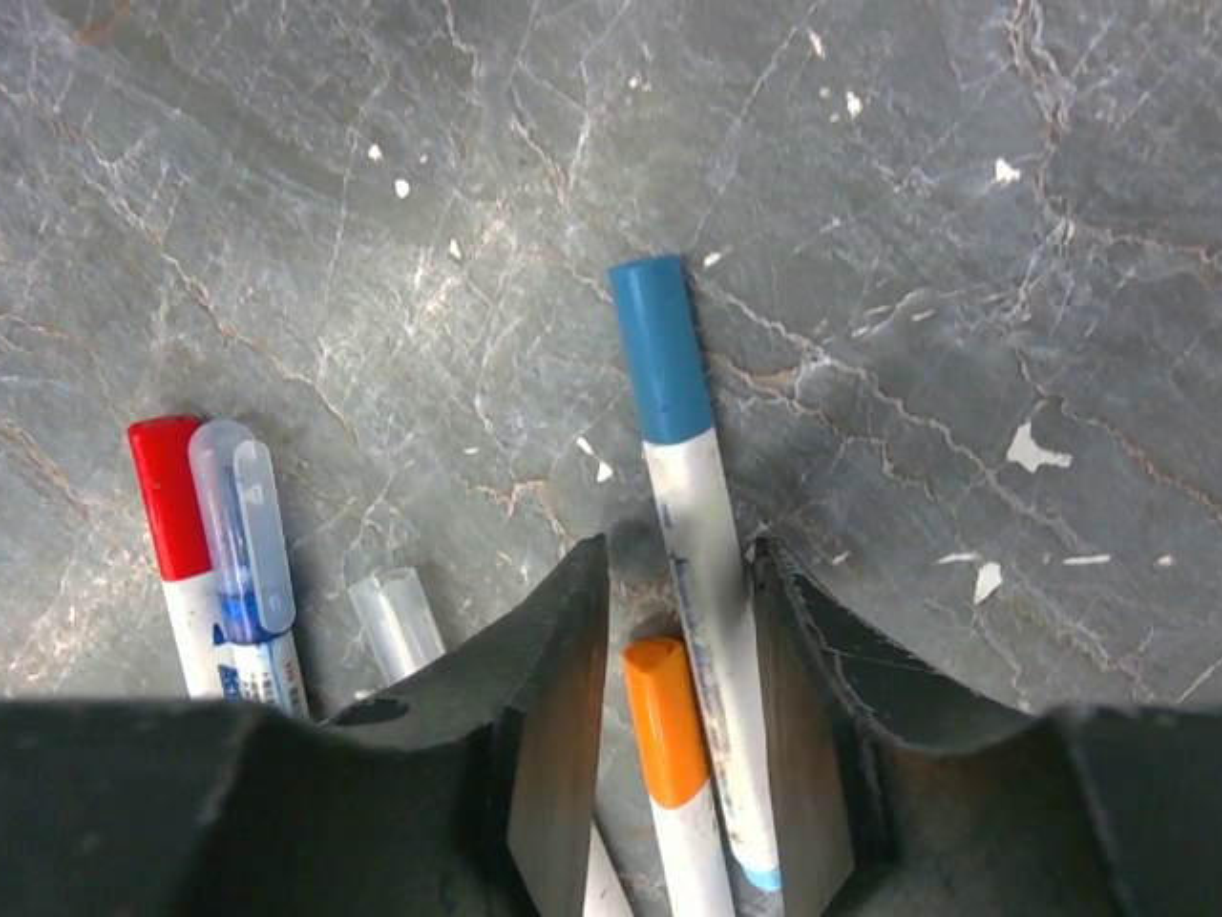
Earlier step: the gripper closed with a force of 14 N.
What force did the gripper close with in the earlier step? 14 N
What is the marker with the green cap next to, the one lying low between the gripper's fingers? That cap is orange, not green; it's next to a blue-capped marker.
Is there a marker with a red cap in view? Yes, a marker with a red cap is on the left.
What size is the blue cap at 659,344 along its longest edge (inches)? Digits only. 1.2
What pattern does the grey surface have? Pale, marble-like veins with white flecks
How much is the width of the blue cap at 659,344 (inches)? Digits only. 0.5
